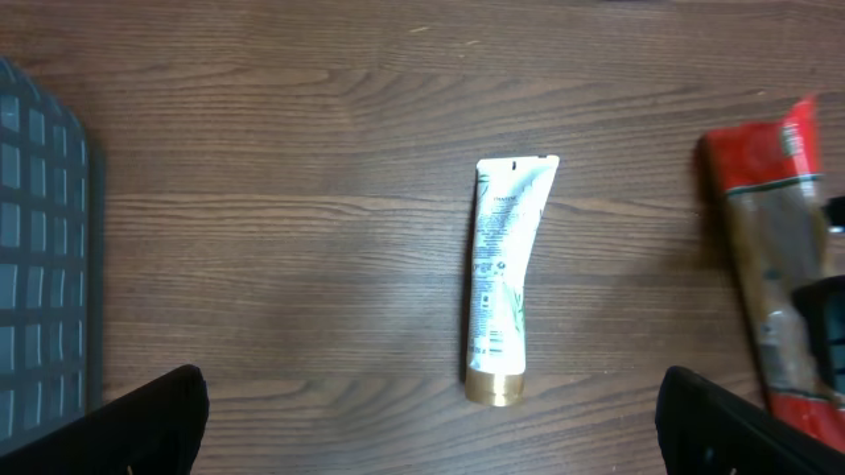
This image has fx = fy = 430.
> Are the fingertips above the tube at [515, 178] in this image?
no
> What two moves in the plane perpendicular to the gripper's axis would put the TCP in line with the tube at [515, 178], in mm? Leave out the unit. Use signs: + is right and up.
[+78, -45]
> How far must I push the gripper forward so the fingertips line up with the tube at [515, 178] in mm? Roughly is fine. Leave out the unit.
287
